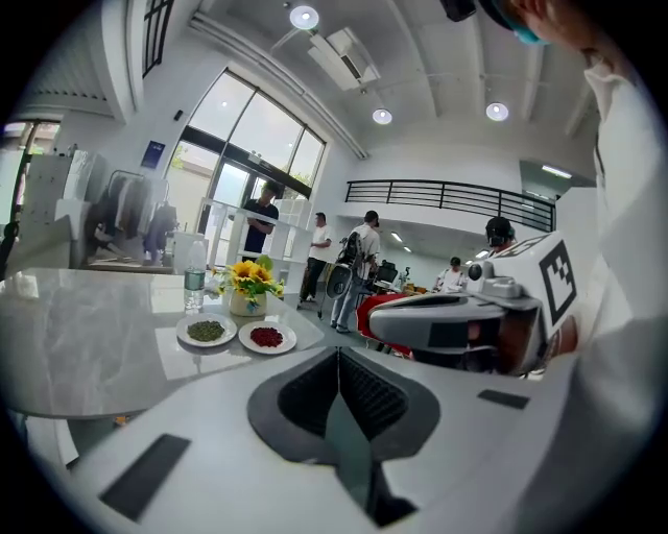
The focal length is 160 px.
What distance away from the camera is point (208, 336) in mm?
295

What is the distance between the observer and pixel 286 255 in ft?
5.060

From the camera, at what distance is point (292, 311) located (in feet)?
2.018

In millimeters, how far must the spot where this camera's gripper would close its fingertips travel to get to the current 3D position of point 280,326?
409

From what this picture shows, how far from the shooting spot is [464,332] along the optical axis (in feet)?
0.261

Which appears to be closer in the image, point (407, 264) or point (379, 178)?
point (379, 178)

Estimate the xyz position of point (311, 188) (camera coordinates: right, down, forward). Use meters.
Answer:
(-0.738, -2.369, 4.369)

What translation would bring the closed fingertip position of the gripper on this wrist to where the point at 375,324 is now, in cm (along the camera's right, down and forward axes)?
(2.1, -1.1, 0.1)

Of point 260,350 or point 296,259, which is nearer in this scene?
point 260,350

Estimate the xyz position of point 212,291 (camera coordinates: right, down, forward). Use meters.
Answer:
(-0.513, 0.100, 0.551)

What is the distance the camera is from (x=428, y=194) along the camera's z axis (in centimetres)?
362.6

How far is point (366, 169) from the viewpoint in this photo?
4768mm

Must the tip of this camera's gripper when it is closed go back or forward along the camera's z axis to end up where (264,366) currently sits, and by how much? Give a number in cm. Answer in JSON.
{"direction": "back", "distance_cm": 4.1}

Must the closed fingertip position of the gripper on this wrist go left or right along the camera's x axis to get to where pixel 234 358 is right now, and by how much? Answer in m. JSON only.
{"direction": "left", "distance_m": 0.230}

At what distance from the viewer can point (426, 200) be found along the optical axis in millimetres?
3662

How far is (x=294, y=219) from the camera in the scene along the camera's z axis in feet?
9.726

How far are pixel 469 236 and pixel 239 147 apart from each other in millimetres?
5735

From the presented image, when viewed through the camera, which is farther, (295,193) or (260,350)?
(295,193)

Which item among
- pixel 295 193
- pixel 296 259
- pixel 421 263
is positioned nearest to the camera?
pixel 296 259

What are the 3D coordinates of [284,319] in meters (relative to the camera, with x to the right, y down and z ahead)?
(-0.184, 0.186, 0.529)

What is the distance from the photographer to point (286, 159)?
139.08 inches

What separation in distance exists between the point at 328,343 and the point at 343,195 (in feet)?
15.657

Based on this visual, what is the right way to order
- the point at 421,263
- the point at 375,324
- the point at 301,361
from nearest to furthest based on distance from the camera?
the point at 301,361 < the point at 375,324 < the point at 421,263

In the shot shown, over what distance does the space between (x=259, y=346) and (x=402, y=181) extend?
500.7 cm

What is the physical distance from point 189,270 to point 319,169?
493.3 centimetres

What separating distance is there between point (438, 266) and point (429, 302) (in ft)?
18.571

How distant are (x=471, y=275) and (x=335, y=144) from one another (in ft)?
18.732
